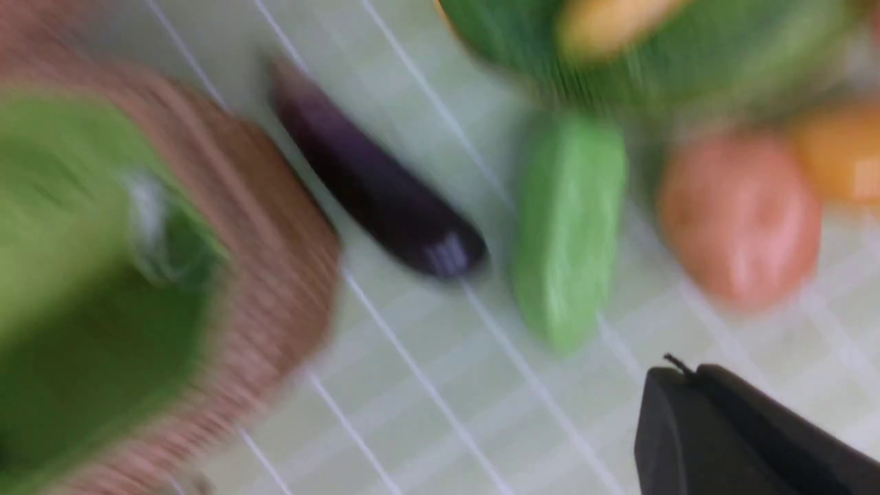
the eggplant seen at <401, 212> distance from lens: 30 cm
the eggplant seen at <401, 212> long side: 14 cm
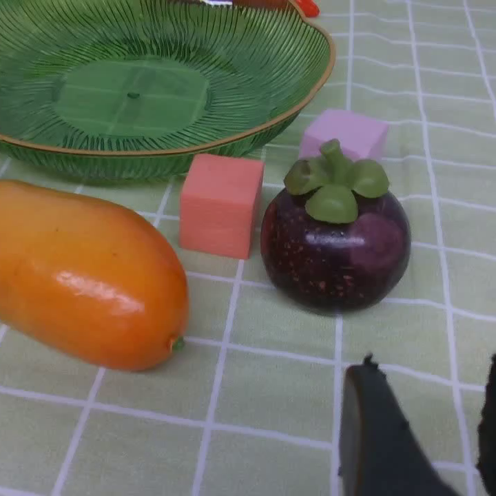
the mangosteen distance from lens: 24 cm
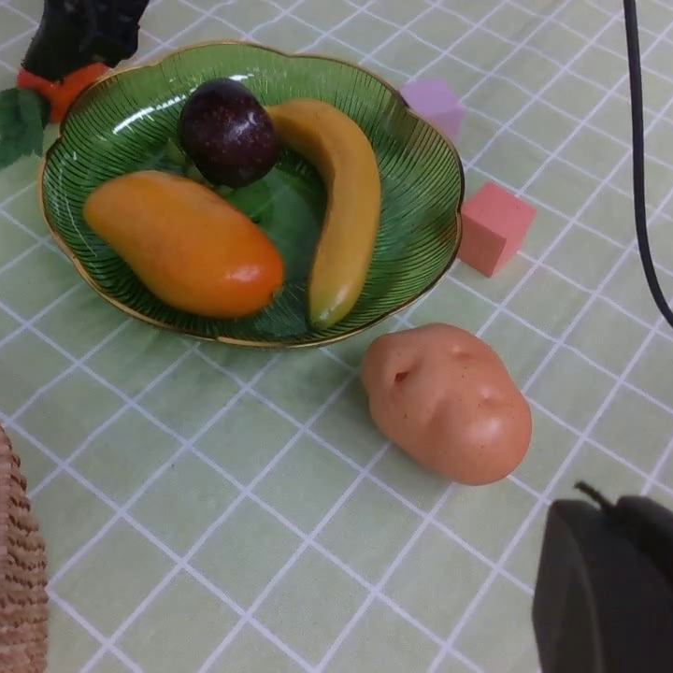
the plate distance from lens: 54 cm
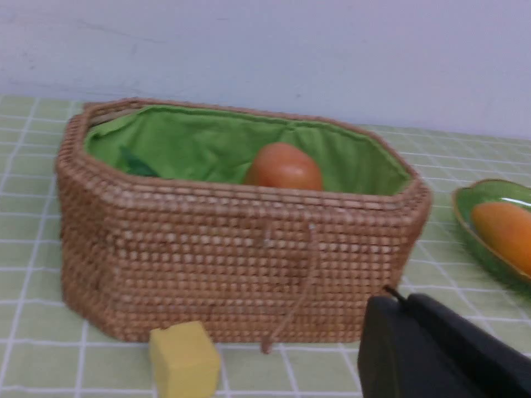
the plate distance from lens: 60 cm
